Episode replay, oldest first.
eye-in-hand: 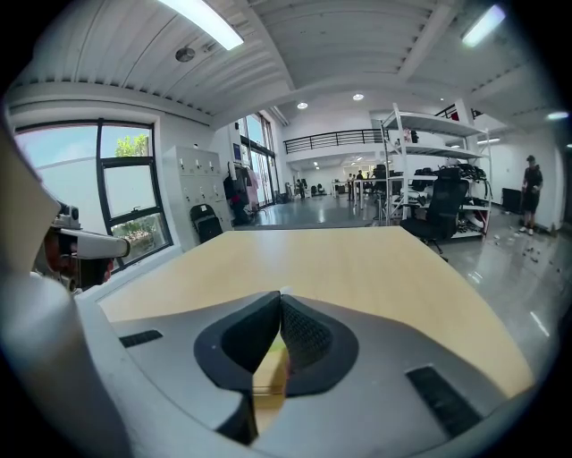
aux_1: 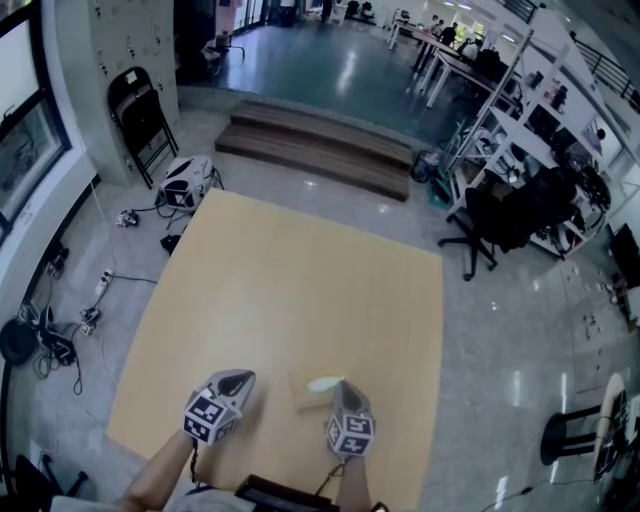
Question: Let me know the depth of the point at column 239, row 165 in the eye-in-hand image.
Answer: 2.87 metres

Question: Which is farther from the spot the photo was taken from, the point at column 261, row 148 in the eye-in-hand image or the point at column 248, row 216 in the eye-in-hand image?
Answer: the point at column 261, row 148 in the eye-in-hand image

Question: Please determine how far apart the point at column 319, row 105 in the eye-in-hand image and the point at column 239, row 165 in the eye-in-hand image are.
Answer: 4.36 metres

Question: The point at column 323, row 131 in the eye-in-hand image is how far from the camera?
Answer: 4.46 metres

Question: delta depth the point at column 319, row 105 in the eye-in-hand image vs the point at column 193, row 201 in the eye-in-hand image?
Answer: 2.44 metres

